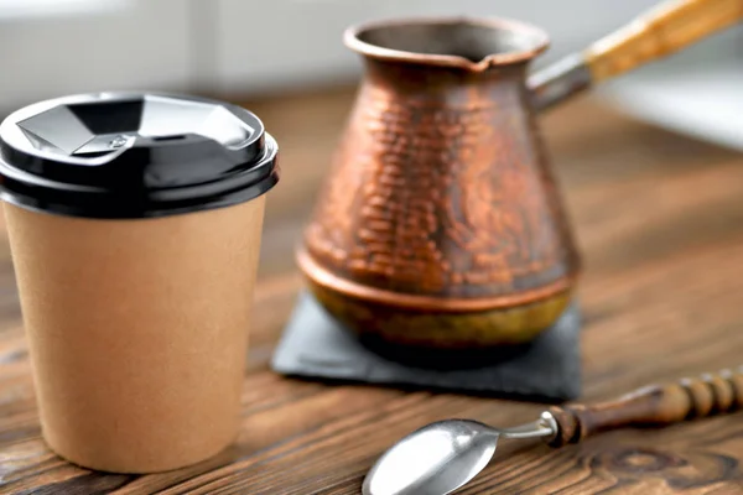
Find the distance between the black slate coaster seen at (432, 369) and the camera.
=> 51.0 cm
